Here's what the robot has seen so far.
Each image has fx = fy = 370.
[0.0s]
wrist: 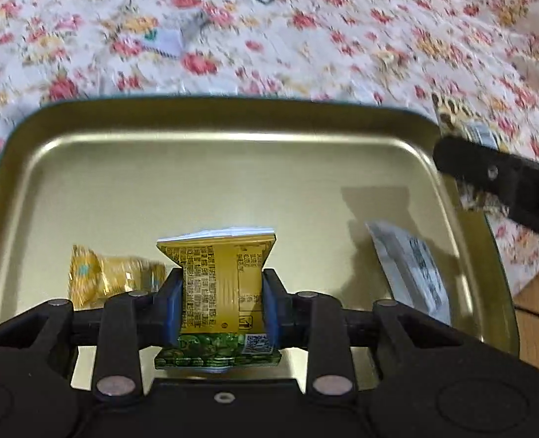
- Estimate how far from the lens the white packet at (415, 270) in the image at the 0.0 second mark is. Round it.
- 8 inches
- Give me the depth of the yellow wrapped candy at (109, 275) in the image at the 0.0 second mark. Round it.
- 7 inches
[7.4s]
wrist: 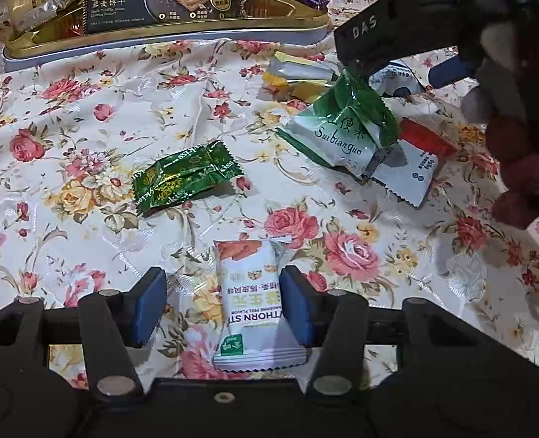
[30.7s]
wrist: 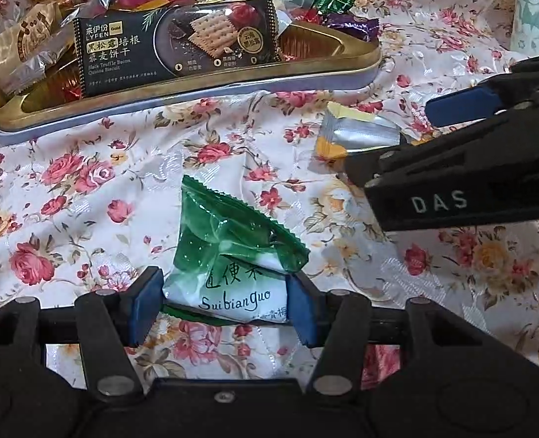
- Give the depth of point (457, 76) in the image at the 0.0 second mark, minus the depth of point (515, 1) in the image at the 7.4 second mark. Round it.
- 9 inches
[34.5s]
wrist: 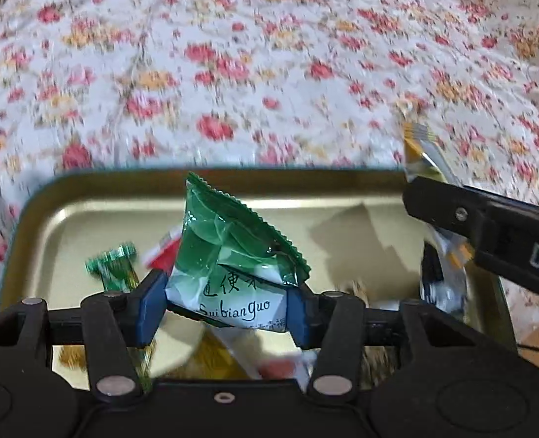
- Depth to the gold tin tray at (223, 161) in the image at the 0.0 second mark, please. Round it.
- 9 inches
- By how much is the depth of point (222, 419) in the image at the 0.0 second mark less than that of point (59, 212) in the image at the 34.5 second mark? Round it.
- 6 inches
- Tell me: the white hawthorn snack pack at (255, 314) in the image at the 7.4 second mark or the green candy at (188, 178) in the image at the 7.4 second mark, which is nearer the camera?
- the white hawthorn snack pack
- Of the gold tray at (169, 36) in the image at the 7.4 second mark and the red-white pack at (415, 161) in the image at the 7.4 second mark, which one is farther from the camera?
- the gold tray
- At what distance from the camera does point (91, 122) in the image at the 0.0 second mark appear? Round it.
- 9 inches
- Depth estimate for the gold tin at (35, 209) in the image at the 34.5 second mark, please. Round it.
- 8 inches
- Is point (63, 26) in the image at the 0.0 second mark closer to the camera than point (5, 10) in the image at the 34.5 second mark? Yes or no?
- yes
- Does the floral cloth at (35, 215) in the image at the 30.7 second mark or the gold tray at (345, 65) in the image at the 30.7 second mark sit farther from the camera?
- the gold tray
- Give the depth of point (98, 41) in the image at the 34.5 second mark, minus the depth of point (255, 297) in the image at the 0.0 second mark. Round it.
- 5 inches
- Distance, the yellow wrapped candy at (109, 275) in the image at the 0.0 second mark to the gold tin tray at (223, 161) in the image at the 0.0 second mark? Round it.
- 4 inches
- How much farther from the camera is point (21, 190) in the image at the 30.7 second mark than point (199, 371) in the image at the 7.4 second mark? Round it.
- 2 inches
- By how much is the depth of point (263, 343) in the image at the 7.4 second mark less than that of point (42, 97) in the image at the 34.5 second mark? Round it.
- 4 inches
